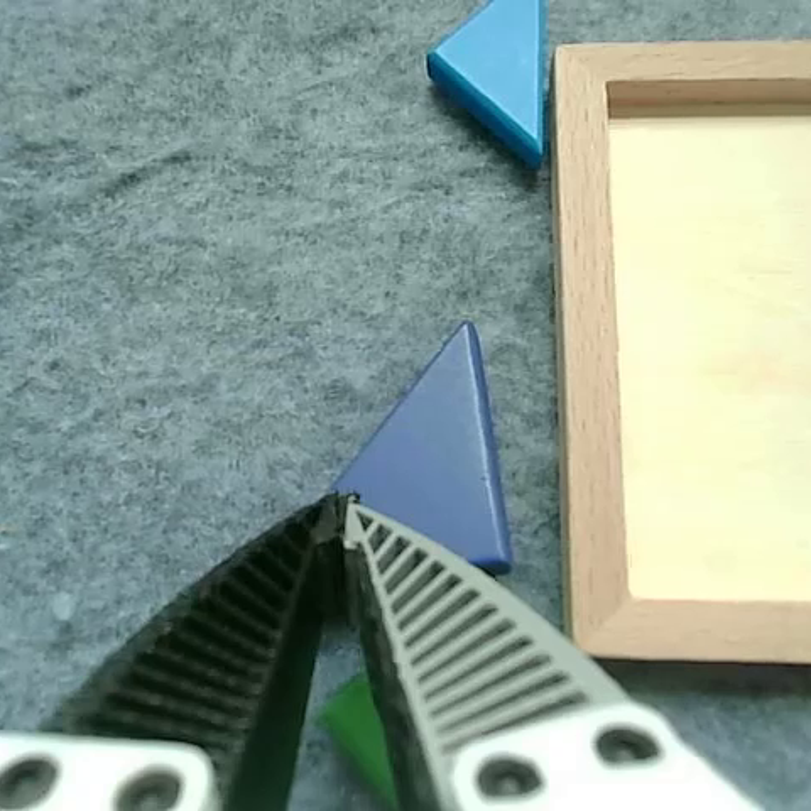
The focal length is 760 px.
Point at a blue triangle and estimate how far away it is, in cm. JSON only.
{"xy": [485, 66], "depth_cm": 15.8}
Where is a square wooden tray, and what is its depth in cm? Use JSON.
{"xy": [742, 181], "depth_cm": 15.4}
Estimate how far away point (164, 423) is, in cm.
15.2
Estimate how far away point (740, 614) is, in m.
0.13
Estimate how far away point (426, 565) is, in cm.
10.7
